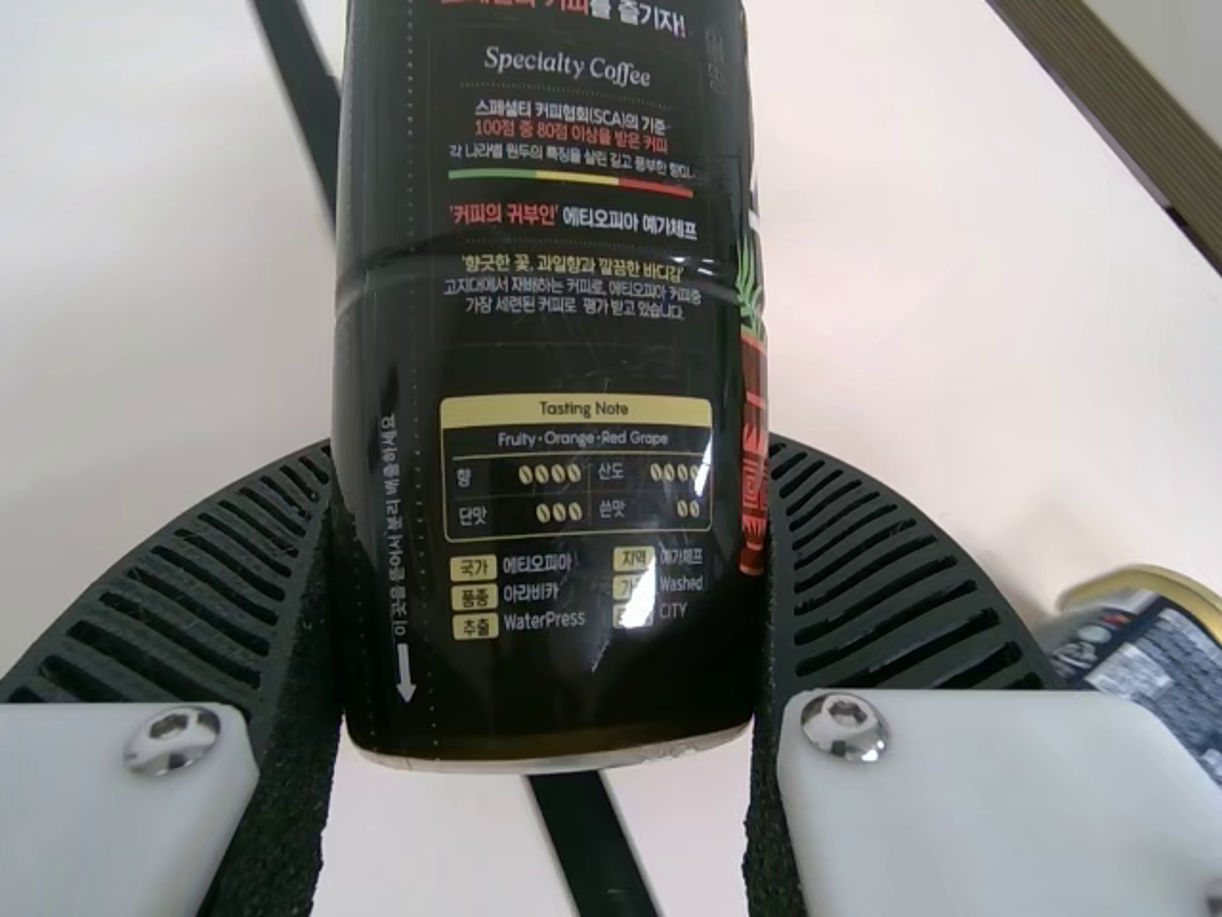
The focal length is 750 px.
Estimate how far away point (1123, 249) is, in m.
0.299
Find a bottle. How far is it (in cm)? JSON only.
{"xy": [548, 430], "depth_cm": 8.5}
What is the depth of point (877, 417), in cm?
25.2
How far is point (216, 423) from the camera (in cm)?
22.1
